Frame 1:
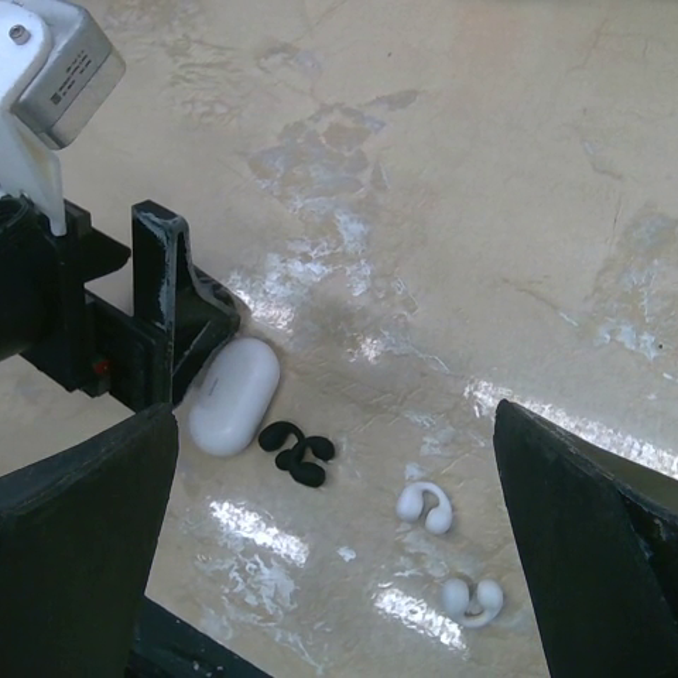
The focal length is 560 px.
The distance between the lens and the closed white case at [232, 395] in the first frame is 29.8 cm.
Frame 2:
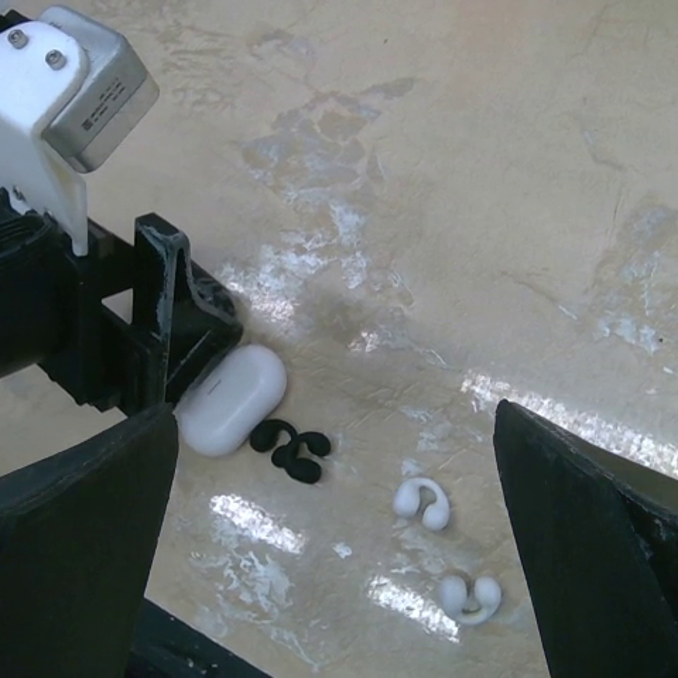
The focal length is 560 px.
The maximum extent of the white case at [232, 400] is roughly 6.6 cm.
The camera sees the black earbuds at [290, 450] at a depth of 29.0 cm.
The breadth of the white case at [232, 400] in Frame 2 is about 3.8 cm.
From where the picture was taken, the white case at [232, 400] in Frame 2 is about 29.0 cm away.
